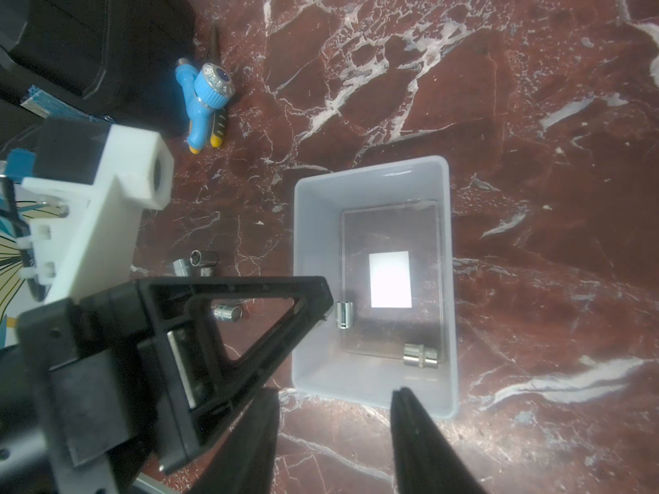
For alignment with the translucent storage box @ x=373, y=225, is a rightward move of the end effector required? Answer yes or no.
Yes
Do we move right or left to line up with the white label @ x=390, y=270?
right
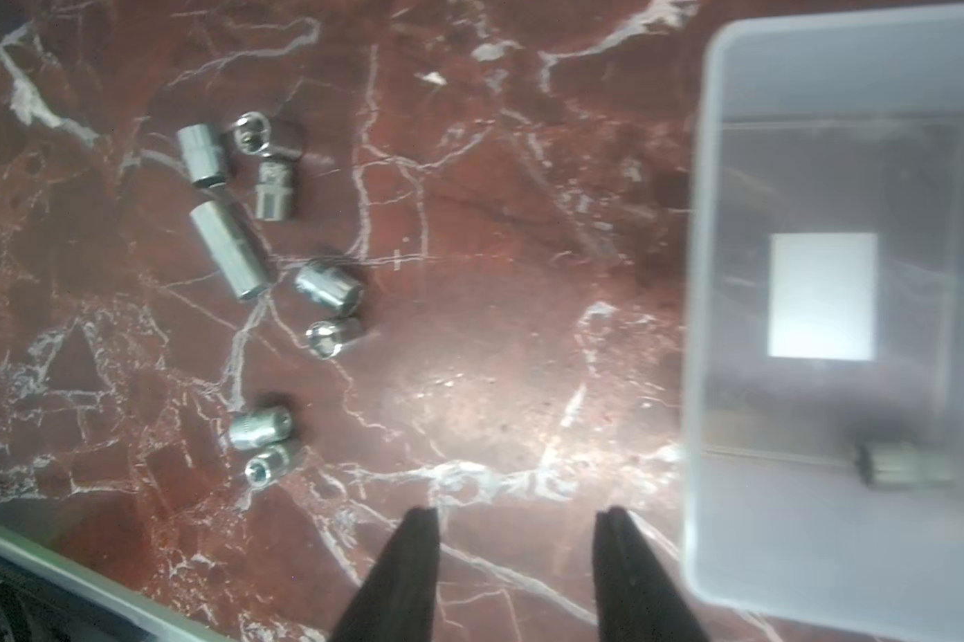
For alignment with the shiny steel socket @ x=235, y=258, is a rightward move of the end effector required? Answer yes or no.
No
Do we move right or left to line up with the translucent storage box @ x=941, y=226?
right
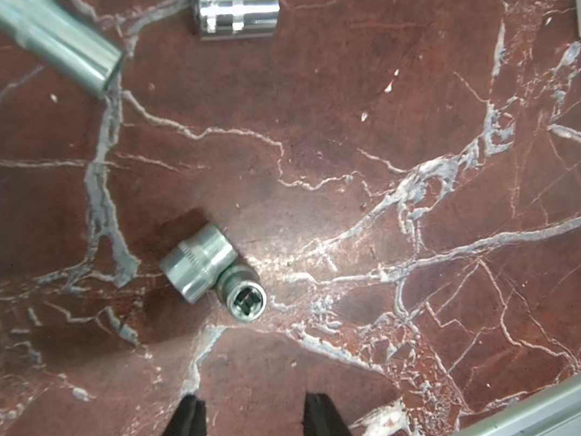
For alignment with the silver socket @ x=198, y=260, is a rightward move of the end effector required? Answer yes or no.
No
